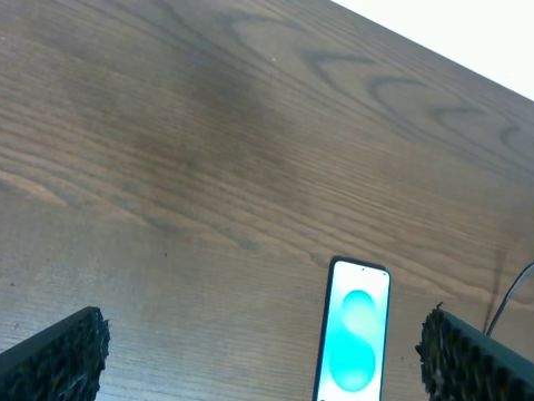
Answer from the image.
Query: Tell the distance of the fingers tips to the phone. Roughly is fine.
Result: That's about 32 cm.
